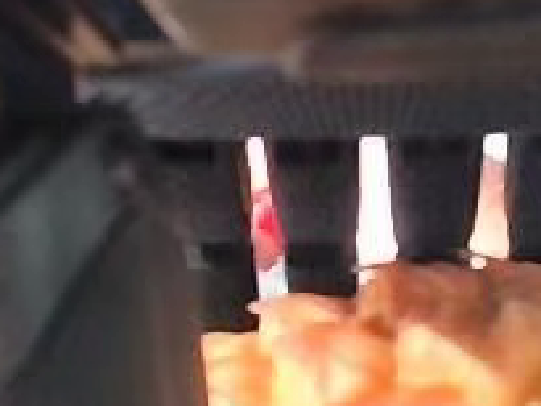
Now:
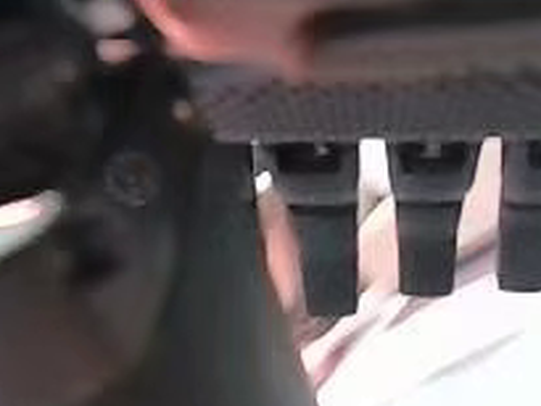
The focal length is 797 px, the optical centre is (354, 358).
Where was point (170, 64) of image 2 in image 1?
on the gripper
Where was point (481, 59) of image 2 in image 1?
on the gripper
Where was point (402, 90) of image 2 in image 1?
on the gripper
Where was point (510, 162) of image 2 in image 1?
on the gripper
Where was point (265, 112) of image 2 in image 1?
on the gripper
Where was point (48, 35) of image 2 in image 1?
on the gripper
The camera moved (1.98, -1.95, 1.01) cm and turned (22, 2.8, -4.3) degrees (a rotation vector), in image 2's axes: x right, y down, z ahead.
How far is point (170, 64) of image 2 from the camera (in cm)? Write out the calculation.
Match in image 1: it moves with the camera, so can't triangulate
Depth ≈ 6.6 cm
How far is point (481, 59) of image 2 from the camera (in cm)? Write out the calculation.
Match in image 1: it moves with the camera, so can't triangulate
Depth ≈ 6.1 cm
